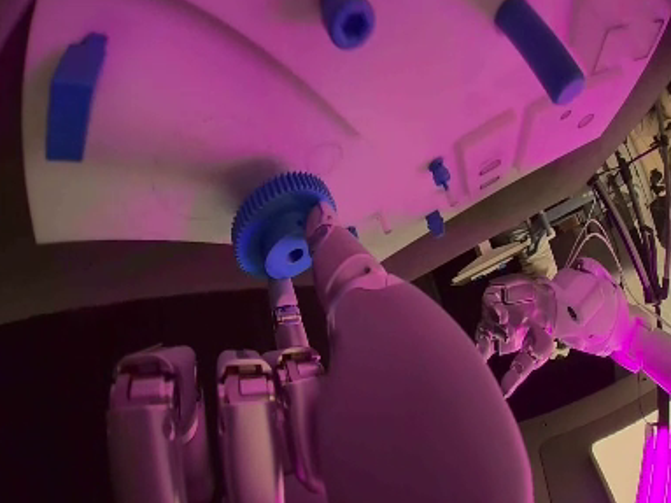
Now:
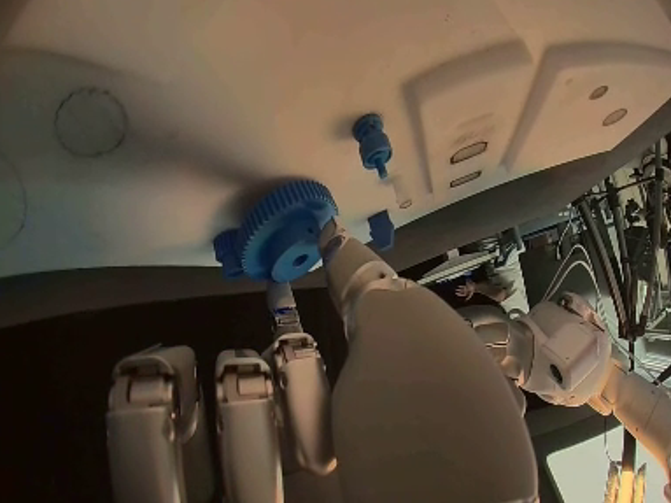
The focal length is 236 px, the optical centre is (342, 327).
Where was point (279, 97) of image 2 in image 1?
[401, 154]
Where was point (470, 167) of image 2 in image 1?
[492, 175]
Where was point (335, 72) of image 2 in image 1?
[426, 142]
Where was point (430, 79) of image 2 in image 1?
[467, 138]
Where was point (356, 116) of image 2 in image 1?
[431, 159]
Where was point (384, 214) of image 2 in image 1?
[436, 213]
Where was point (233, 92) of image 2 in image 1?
[385, 152]
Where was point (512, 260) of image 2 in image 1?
[543, 247]
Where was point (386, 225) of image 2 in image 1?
[438, 220]
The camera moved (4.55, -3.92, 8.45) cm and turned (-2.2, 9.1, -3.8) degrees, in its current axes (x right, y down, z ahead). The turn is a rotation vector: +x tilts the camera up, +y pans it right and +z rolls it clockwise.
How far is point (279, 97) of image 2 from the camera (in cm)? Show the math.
Same point in image 1: (401, 154)
Lens distortion: too large to triangulate
Depth ≈ 6.2 cm
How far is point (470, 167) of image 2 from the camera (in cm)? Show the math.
Same point in image 1: (492, 175)
Lens distortion: too large to triangulate
Depth ≈ 13.2 cm
